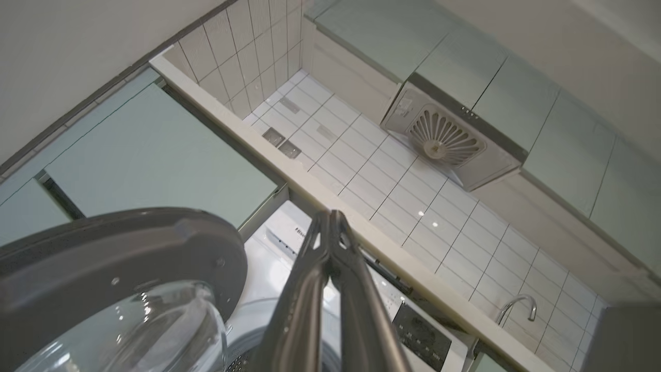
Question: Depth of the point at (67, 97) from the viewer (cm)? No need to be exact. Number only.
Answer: 47

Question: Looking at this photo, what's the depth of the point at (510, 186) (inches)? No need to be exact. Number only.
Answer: 26

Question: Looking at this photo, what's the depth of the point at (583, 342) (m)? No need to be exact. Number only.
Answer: 0.64

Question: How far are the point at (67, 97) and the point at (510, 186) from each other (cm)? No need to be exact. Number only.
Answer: 103

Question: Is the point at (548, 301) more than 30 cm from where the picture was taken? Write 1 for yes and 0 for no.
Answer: 1

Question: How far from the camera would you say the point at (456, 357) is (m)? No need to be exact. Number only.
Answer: 0.45

